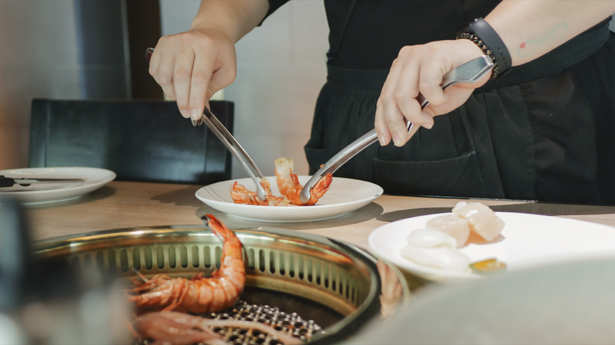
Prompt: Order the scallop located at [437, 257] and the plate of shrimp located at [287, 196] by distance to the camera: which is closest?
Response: The scallop

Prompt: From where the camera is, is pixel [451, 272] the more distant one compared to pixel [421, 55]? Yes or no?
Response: No

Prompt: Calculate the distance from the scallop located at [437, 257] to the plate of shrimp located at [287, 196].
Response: Roughly 30.7 cm

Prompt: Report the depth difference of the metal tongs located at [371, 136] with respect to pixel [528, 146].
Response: Roughly -23.6 cm

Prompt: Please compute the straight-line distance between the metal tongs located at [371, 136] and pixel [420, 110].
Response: Roughly 5.8 cm

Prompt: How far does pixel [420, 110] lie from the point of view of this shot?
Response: Roughly 63.5 cm

